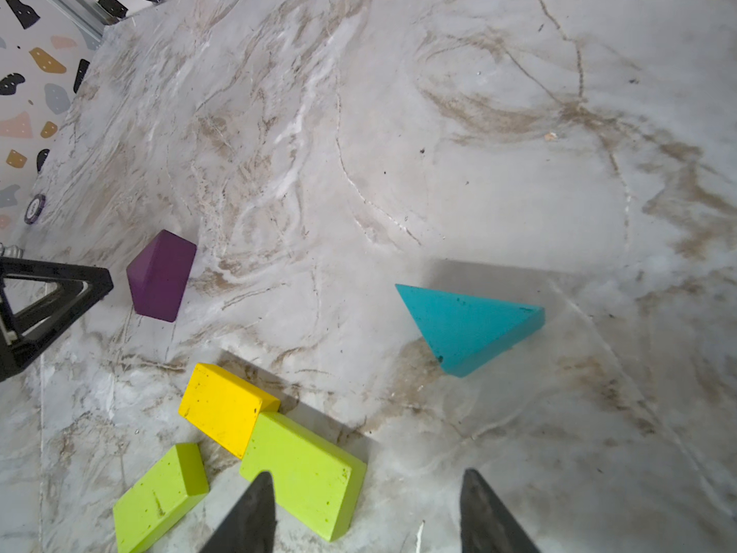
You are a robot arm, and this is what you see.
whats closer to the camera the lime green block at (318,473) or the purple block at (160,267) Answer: lime green block
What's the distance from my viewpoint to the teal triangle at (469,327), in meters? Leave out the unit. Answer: 0.129
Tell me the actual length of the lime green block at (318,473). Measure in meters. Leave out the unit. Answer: 0.061
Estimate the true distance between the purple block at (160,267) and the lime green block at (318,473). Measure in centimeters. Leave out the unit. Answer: 17.6
